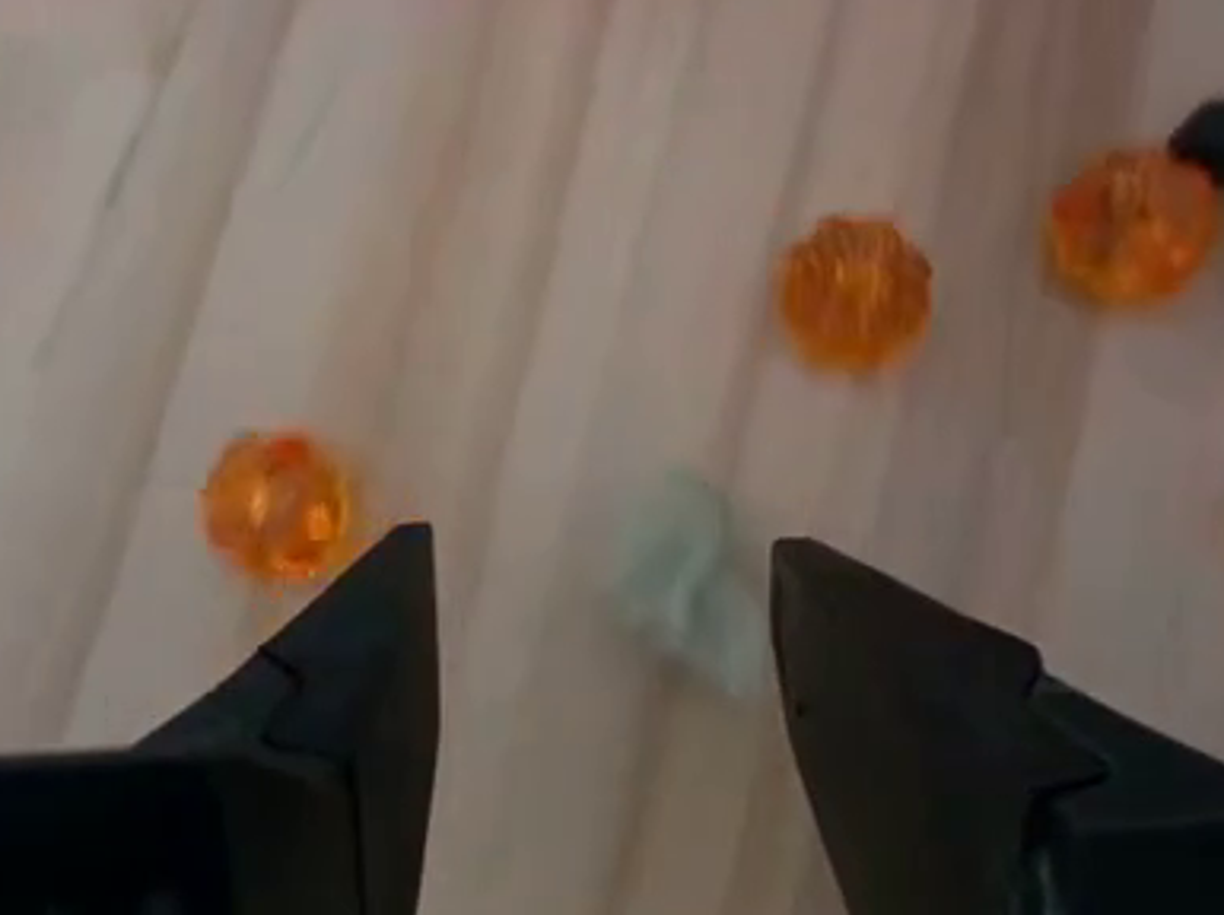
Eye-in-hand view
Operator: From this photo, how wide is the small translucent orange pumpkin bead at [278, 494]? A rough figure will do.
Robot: 2 cm
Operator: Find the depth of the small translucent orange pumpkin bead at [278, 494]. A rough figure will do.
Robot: 15 cm
